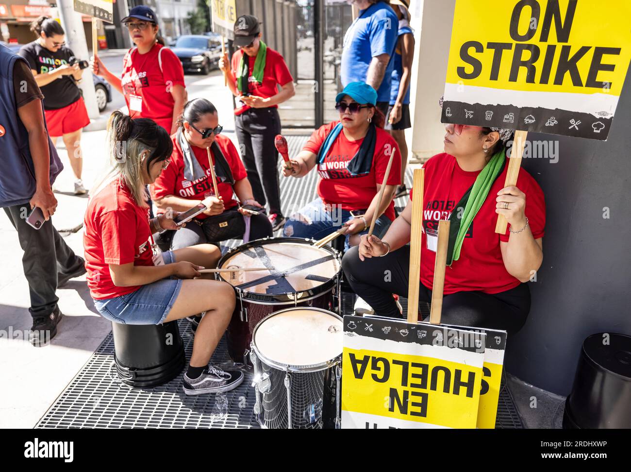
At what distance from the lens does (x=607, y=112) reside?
166 centimetres

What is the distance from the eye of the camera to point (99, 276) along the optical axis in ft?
7.70

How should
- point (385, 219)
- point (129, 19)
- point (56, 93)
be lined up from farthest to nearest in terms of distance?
1. point (56, 93)
2. point (129, 19)
3. point (385, 219)

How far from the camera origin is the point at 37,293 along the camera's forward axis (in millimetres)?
3088

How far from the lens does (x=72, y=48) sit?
710 centimetres

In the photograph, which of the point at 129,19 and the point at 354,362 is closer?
the point at 354,362

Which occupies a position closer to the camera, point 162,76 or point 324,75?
point 162,76

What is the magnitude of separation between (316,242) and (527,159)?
1241mm

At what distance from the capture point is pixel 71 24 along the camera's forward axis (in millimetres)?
6953

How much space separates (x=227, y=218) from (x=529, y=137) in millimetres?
1961

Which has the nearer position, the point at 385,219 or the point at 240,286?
the point at 240,286

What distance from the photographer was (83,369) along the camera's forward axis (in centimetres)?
282

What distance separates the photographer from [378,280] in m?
2.72

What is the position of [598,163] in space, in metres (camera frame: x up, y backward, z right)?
(0.33, -2.11, 1.27)

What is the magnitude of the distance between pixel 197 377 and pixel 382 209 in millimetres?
1498

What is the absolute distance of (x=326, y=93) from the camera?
808 centimetres

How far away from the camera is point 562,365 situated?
2.49 meters

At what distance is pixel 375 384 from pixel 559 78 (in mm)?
1330

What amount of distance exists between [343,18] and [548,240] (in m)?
6.12

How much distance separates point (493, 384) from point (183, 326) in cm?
219

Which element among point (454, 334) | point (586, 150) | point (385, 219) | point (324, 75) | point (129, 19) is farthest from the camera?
point (324, 75)

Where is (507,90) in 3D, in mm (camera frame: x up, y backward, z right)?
(554, -1780, 731)

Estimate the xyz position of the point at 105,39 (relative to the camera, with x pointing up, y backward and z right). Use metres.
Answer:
(12.48, -29.73, -13.31)
